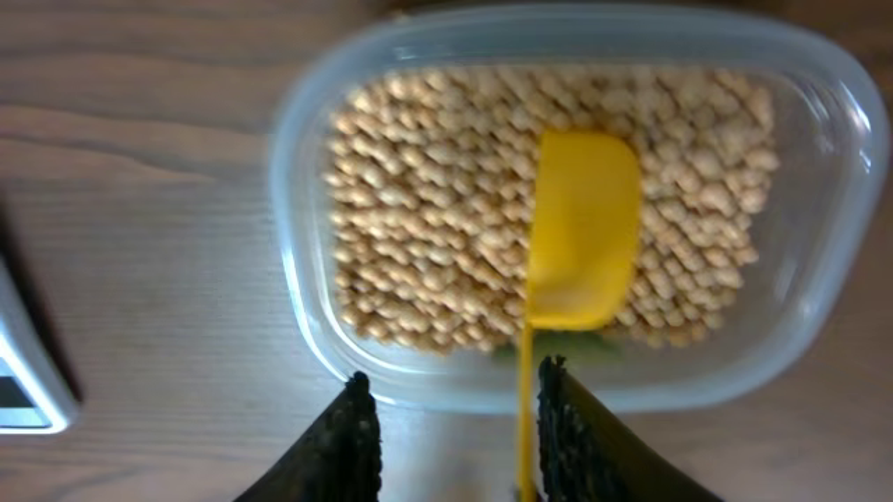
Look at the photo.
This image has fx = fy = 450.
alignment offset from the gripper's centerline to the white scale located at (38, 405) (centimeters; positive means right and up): -20.6, -9.6
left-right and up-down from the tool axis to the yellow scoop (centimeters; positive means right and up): +4.0, +2.1
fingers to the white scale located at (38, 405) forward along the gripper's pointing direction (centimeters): 10.1
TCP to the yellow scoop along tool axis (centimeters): 4.7
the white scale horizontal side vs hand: left
